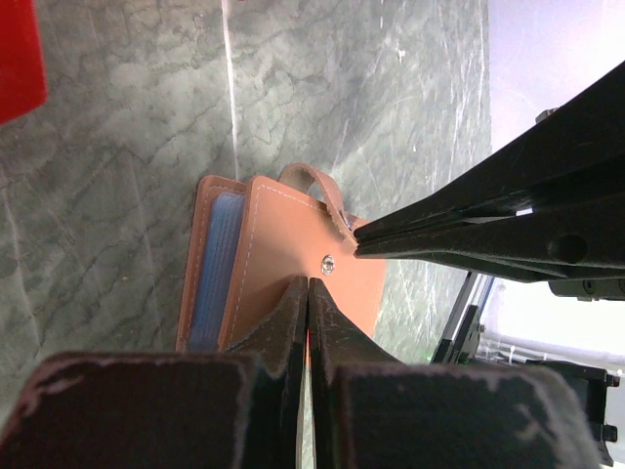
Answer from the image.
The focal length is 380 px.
[INFO] distance from camera to point (471, 335): 47.4 centimetres.
[INFO] nearest pick (point (271, 36), point (166, 126)): Point (166, 126).
[INFO] point (387, 177) z distance from camera: 25.6 centimetres.
[INFO] point (271, 36)–point (387, 177) distance: 12.8 centimetres.
[INFO] point (371, 414) depth value: 3.2 centimetres.
[INFO] point (299, 166) distance from viewpoint: 16.4 centimetres.
